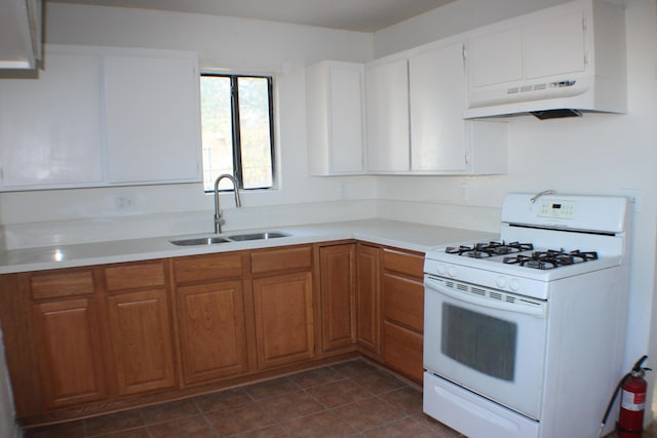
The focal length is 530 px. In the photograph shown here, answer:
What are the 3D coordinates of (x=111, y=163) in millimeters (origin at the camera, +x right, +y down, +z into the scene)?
(-1265, -323, 3064)

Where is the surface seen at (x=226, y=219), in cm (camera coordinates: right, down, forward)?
(-72, 0, 371)

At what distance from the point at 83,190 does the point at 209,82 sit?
113 centimetres

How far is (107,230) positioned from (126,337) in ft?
2.59

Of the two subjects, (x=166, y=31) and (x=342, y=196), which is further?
(x=342, y=196)

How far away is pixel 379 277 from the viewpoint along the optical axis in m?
3.27

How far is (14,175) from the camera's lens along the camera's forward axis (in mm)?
2850

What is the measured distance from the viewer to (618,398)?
254 cm

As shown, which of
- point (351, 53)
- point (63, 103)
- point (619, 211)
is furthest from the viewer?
point (351, 53)

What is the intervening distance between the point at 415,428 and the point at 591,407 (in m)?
0.84

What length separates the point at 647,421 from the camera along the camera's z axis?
2586mm

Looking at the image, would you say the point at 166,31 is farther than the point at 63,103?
Yes

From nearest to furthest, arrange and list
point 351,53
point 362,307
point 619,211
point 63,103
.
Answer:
point 619,211, point 63,103, point 362,307, point 351,53

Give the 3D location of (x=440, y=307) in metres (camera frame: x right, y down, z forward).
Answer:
(0.56, 0.44, 2.61)

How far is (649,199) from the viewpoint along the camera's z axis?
8.00 ft

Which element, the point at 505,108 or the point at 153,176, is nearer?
the point at 505,108

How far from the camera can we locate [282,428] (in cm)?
274

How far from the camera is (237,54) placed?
3703 mm

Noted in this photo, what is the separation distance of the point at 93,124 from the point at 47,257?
2.60ft

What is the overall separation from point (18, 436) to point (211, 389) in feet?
3.30

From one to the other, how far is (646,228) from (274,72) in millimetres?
2594

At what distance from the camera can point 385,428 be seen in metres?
2.71

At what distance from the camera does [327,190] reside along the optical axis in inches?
163
